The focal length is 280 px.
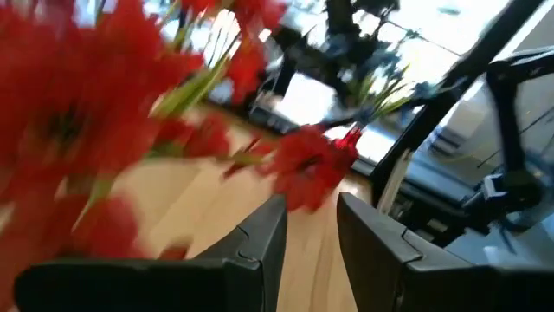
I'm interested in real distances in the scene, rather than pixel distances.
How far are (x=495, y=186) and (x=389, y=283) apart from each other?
2.290 ft

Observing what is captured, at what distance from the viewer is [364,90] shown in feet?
1.57

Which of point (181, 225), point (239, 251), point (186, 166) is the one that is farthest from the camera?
point (186, 166)

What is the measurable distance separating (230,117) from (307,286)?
39.4 cm

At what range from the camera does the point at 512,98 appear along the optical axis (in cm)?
48.4

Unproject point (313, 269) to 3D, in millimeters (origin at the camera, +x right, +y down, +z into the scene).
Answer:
(51, 166, 423)

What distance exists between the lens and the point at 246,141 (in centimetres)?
59.1

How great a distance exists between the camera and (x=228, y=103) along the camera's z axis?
648 millimetres

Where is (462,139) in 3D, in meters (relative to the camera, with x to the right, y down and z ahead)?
(1.754, -0.189, 2.671)

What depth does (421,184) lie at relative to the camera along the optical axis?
684mm

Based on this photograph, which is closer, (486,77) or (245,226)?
(245,226)

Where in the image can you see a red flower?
(309, 166)

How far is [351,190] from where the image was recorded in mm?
604

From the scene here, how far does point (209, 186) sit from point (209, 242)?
0.10m

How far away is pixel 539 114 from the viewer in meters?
2.55

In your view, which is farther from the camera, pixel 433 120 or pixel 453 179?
pixel 453 179

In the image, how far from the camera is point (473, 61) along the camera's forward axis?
46.1 cm

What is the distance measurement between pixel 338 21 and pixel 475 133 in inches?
110.02
